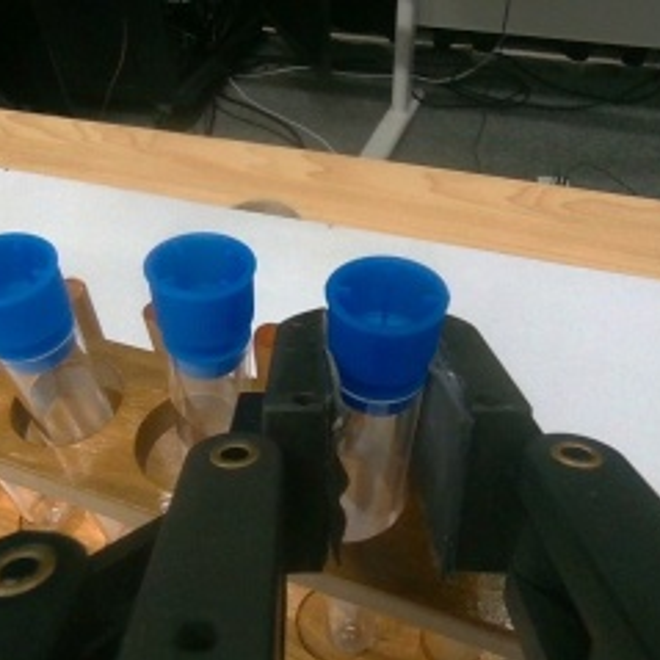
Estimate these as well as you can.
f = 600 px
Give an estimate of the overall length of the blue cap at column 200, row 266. about 2.0 cm
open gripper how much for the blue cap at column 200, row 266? about 1.2 cm
